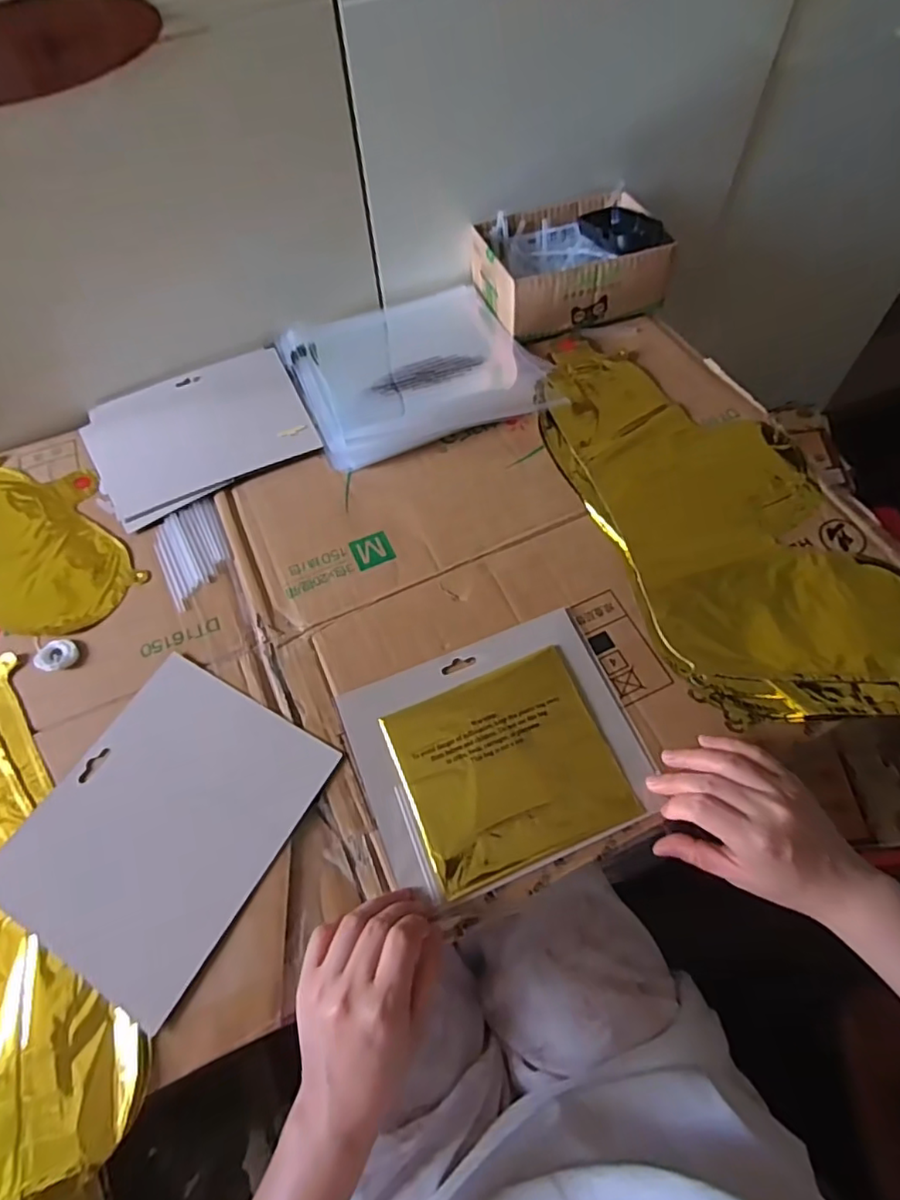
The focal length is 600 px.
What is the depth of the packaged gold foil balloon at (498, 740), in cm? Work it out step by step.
Endpoints: (371, 812), (626, 713)
Actual span ≈ 20.1 cm
Span in pixels = √((626 − 371)² + (812 − 713)²) = 274 px
Distance = focal length × actual span / span in pixels = 600 × 20.1 / 274 = 44.0 cm
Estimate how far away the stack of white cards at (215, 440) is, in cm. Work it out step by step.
Endpoints: (99, 487), (300, 396)
Actual span ≈ 21.6 cm
Span in pixels = √((300 − 99)² + (487 − 396)²) = 221 px
Distance = focal length × actual span / span in pixels = 600 × 21.6 / 221 = 58.6 cm
